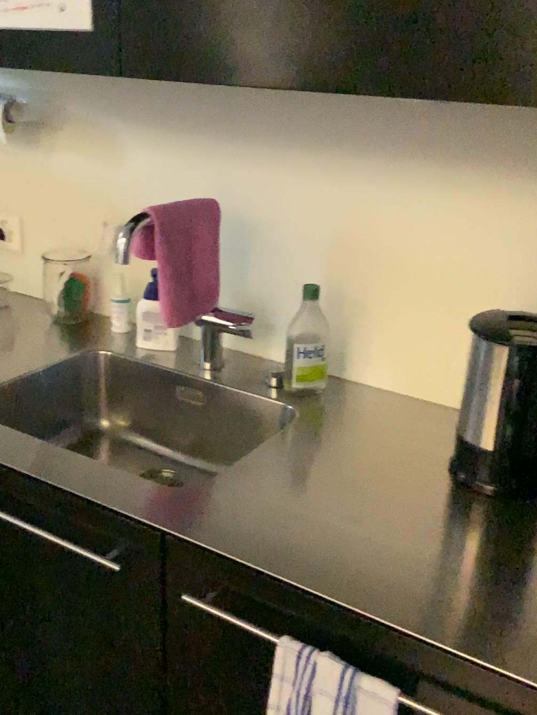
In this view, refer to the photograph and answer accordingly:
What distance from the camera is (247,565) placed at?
1052mm

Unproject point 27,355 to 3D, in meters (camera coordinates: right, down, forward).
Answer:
(-0.47, -0.01, 1.64)

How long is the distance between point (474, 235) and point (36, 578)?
2.91 feet

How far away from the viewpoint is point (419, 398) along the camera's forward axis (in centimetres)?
154

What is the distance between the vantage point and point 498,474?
46.9 inches

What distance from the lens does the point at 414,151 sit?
1.41 metres

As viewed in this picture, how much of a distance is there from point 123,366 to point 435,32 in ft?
3.09

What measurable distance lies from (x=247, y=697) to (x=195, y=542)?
23cm

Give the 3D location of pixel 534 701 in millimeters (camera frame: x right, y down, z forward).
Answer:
(274, 355, 887)

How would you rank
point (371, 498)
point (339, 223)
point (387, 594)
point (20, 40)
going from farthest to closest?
1. point (339, 223)
2. point (20, 40)
3. point (371, 498)
4. point (387, 594)

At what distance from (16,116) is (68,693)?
47.5 inches

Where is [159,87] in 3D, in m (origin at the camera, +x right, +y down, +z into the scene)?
(-0.21, -0.52, 1.64)

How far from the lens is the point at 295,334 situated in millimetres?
1520

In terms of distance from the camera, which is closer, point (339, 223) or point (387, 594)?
point (387, 594)

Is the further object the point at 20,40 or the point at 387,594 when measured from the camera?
the point at 20,40

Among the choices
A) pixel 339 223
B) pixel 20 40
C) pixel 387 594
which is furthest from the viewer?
pixel 339 223

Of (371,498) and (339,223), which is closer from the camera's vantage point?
(371,498)

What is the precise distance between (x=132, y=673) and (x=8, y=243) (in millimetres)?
1128

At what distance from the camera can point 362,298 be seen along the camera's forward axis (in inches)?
60.7

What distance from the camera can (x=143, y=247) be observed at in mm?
1433

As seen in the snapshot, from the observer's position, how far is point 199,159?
1.64m

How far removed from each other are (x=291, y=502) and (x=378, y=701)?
0.31 meters

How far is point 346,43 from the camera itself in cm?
104
